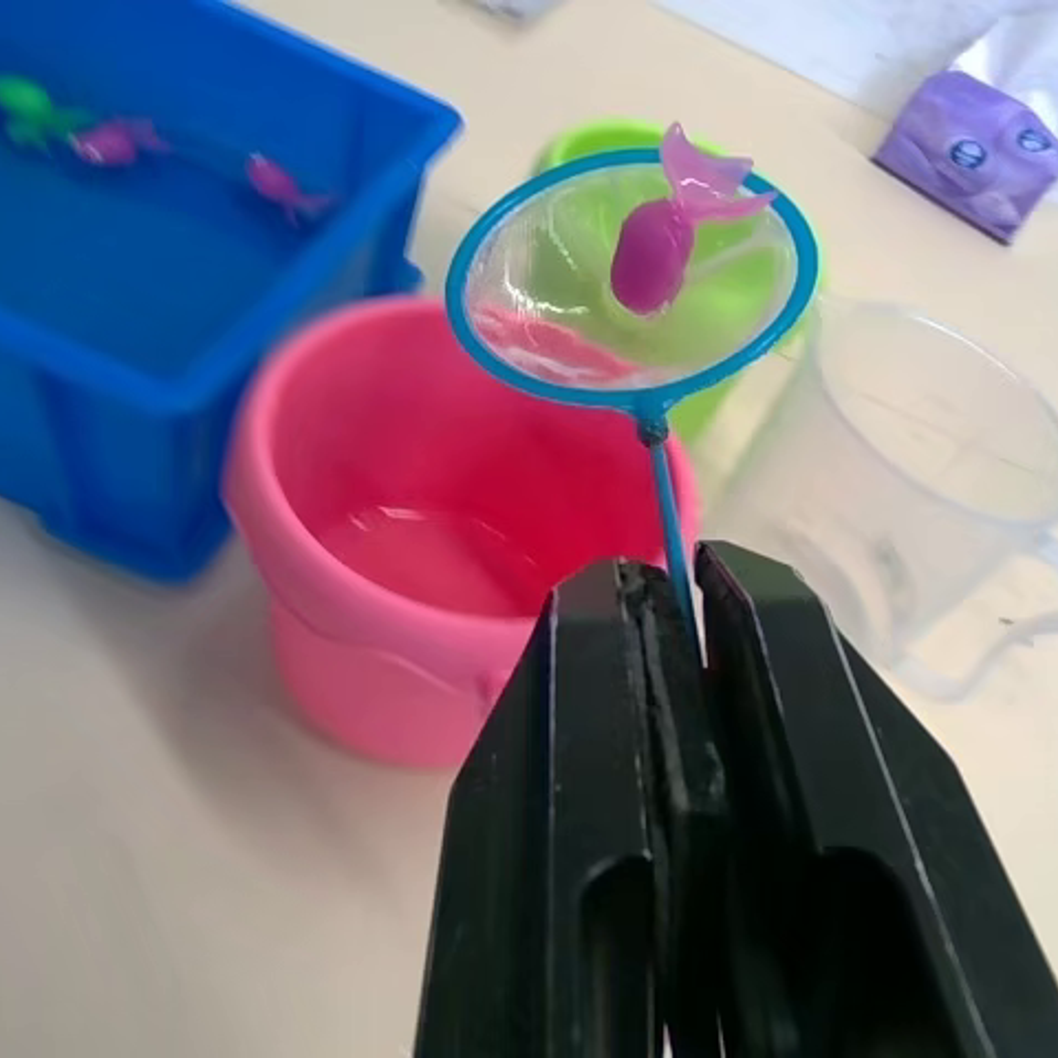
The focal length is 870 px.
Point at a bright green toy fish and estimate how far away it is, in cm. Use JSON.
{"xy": [34, 120], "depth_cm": 33.5}
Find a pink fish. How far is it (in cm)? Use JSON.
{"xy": [657, 232], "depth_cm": 17.4}
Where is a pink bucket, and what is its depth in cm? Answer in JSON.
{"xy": [413, 501], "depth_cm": 27.9}
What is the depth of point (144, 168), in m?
0.358
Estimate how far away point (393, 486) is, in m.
0.272
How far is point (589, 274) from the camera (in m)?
0.178
